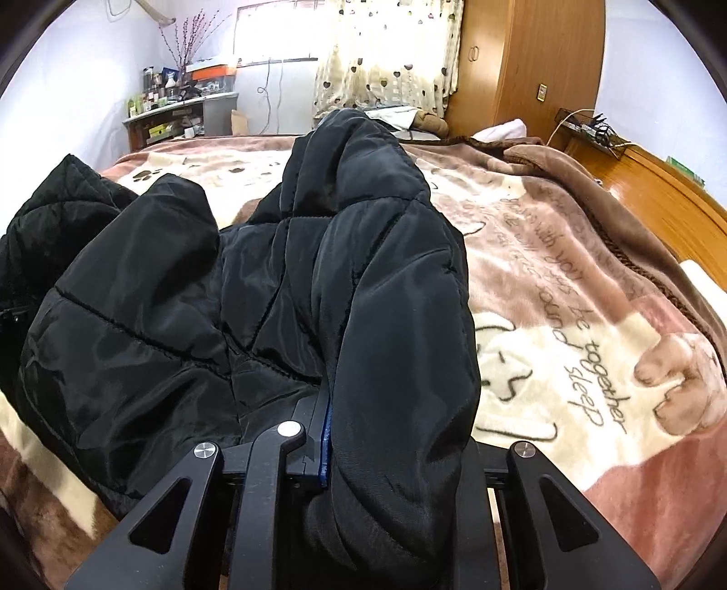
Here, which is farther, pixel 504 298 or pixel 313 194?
pixel 504 298

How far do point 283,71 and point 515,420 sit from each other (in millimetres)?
2132

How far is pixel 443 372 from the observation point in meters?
0.075

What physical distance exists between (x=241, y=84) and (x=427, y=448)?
7.256 feet

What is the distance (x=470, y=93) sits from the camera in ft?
3.562

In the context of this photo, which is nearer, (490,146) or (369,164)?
(369,164)

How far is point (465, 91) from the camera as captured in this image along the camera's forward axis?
45.03 inches

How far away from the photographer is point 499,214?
578 mm

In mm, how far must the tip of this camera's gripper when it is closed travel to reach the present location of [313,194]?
101

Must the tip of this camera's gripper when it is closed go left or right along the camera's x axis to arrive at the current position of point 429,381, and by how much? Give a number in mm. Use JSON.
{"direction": "right", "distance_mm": 18}

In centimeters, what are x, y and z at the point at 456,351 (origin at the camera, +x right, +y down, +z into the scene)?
(2.8, 1.4, 7.9)

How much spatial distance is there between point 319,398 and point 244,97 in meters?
2.154

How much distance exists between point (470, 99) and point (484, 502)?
5.413 ft

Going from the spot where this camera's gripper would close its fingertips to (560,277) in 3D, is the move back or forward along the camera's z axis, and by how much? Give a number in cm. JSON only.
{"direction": "forward", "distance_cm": 27.4}

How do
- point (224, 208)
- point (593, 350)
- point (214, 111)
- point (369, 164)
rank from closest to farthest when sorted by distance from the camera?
1. point (369, 164)
2. point (593, 350)
3. point (224, 208)
4. point (214, 111)

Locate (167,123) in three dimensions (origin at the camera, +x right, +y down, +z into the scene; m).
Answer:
(-1.309, -1.224, 1.231)

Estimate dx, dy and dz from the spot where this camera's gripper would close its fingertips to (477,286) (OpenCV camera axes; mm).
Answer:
(166, -63, 250)

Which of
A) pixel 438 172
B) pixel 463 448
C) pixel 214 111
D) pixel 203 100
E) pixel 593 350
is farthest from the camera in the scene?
pixel 214 111

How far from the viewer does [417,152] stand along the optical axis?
91.5cm

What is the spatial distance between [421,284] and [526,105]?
132.2 centimetres

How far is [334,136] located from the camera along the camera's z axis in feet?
0.444

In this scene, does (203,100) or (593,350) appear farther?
(203,100)

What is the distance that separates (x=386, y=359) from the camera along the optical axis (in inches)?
3.14

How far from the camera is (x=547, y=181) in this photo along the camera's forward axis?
56.8 centimetres

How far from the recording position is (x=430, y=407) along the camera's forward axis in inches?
2.74

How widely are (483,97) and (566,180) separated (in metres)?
0.791

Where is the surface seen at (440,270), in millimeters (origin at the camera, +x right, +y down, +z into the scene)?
(27, -12, 92)
